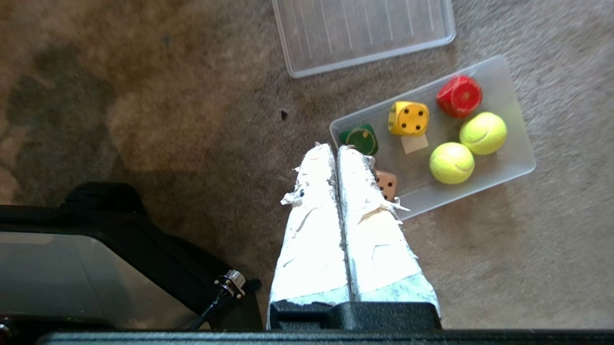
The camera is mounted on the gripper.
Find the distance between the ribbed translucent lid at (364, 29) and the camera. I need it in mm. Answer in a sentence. The ribbed translucent lid at (364, 29) has a depth from the camera of 506 mm.
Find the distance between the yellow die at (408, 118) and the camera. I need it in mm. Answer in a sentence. The yellow die at (408, 118) has a depth from the camera of 474 mm.
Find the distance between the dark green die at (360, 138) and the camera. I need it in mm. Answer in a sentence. The dark green die at (360, 138) has a depth from the camera of 480 mm.
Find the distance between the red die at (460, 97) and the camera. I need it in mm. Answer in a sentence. The red die at (460, 97) has a depth from the camera of 470 mm.
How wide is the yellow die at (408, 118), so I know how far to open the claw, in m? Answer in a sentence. The width of the yellow die at (408, 118) is 0.059 m.
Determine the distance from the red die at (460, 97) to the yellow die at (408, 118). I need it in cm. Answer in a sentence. The red die at (460, 97) and the yellow die at (408, 118) sit about 8.4 cm from each other.
